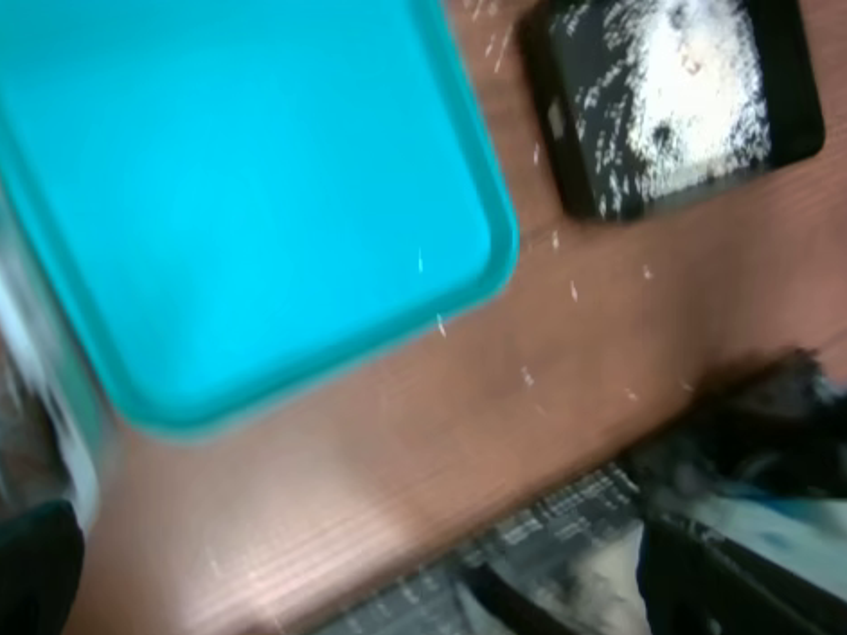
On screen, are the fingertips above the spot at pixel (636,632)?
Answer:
Yes.
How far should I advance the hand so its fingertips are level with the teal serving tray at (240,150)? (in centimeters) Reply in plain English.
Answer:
The forward offset of the teal serving tray at (240,150) from the gripper's fingertips along the approach axis is 31.8 cm.
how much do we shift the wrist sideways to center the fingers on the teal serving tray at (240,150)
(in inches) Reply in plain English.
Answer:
With respect to the gripper tips, the lateral displacement of the teal serving tray at (240,150) is 3.1 in to the left.
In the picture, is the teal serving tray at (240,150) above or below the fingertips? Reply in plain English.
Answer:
The teal serving tray at (240,150) appears above the fingertips in the picture.
